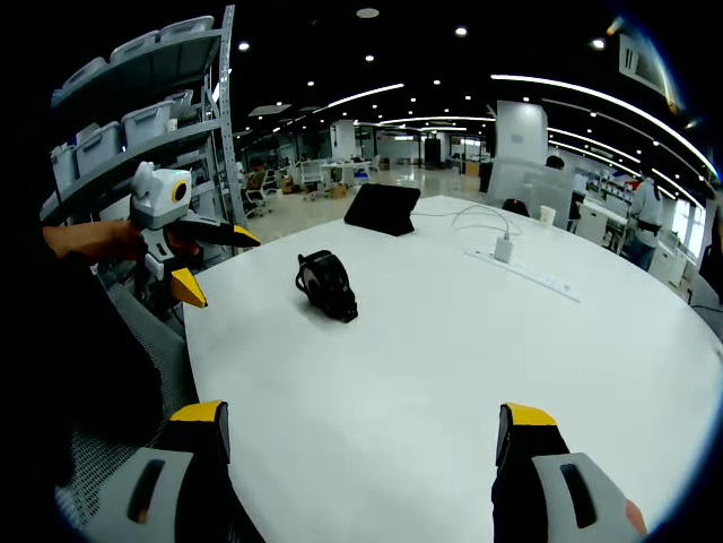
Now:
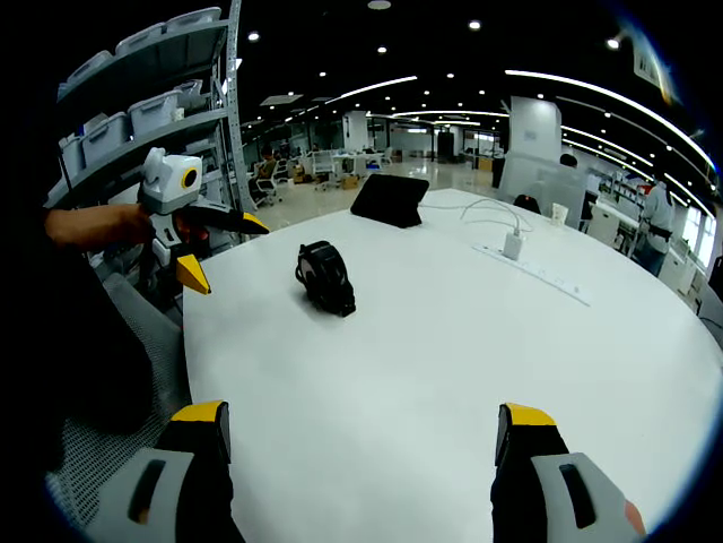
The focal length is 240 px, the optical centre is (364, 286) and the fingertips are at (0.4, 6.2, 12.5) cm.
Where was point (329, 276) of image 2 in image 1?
[331, 284]
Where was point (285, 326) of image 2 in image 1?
[286, 333]
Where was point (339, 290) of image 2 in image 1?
[341, 297]
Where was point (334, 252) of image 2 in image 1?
[337, 261]
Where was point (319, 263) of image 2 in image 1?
[322, 271]
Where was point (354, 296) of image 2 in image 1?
[356, 302]
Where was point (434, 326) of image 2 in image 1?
[433, 328]
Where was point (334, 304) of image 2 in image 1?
[337, 311]
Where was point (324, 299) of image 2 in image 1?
[328, 306]
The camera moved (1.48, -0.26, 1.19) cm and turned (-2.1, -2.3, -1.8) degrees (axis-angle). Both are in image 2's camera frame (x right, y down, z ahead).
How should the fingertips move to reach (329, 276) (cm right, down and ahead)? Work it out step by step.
Same point in image 1: (331, 284)
Lens distortion: small
Without the rotation = (331, 284) rotated by (2.1, 2.3, 1.8) degrees = (341, 274)
Disparity in x = 341 - 329 = 12 px
Pixels from centre = 341 - 364 = -23 px
Depth = (focal length × move right - pixels from centre × move ahead) / disparity = (240 × 1.48 - (-23) × 1.19) / 12 = (355.2 - (-27.37)) / 12 = 382.57 / 12 = 31.9 cm
Right of the camera = (x - centre x) × depth / focal length = (329 - 364) × 31.9 / 240 = -4.7 cm
Down from the camera = (y - centre y) × depth / focal length = (276 - 286) × 31.9 / 240 = -1.3 cm
Offset = (right, down, depth) - fingertips = (-4.7, -1.3, 31.9) - (0.4, 6.2, 12.5) = (-5.1, -7.5, 19.4) cm
Between the fingers? no
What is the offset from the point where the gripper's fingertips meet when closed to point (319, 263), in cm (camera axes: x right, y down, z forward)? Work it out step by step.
Same point in image 1: (322, 271)
Lens distortion: small
Without the rotation = (322, 271) rotated by (2.1, 2.3, 1.8) degrees = (332, 261)
Disparity in x = 332 - 319 = 13 px
Pixels from centre = 332 - 364 = -32 px
Depth = (focal length × move right - pixels from centre × move ahead) / disparity = (240 × 1.48 - (-32) × 1.19) / 13 = (355.2 - (-38.08)) / 13 = 393.28 / 13 = 30.3 cm
Right of the camera ≈ -5.8 cm
Down from the camera ≈ -3.0 cm
Offset = (right, down, depth) - fingertips = (-5.8, -3.0, 30.3) - (0.4, 6.2, 12.5) = (-6.2, -9.2, 17.8) cm
Between the fingers? no
